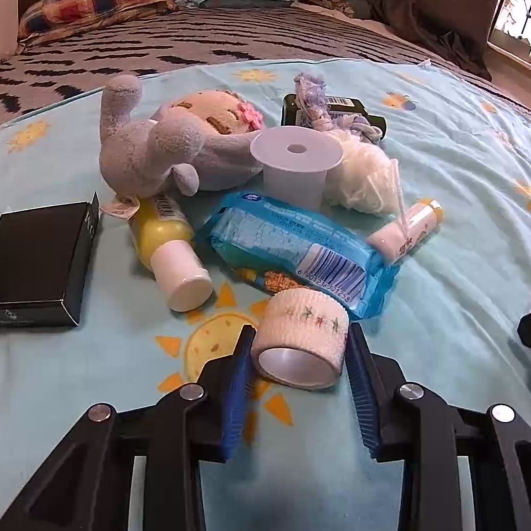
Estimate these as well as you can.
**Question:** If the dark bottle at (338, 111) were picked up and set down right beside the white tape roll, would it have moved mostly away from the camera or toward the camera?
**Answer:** toward the camera

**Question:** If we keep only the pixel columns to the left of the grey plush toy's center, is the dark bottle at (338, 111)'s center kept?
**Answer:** no

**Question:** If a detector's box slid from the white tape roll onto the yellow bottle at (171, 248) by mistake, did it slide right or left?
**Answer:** left

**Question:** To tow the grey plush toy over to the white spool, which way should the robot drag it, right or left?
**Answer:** right

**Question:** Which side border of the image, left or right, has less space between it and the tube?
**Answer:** right

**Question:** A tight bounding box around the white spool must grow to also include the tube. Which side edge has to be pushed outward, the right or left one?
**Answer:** right

